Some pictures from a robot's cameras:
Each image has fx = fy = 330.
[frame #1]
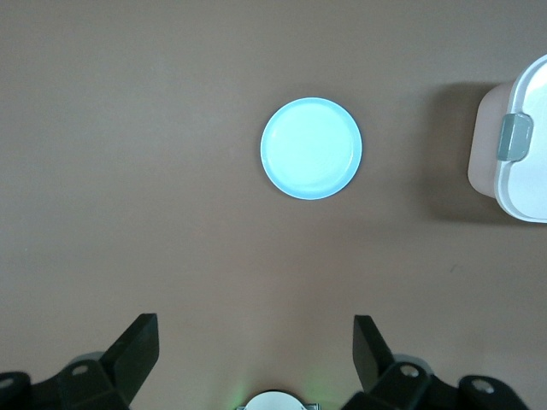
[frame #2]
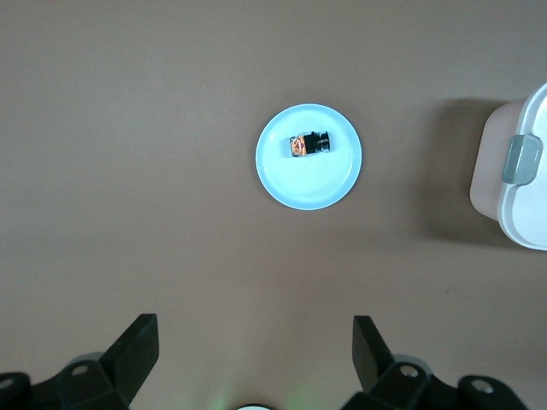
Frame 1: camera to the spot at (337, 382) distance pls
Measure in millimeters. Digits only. 719
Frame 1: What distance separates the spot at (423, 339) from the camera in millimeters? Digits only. 690
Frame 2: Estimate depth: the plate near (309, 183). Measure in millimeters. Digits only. 599
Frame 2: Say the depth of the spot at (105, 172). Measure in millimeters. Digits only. 619
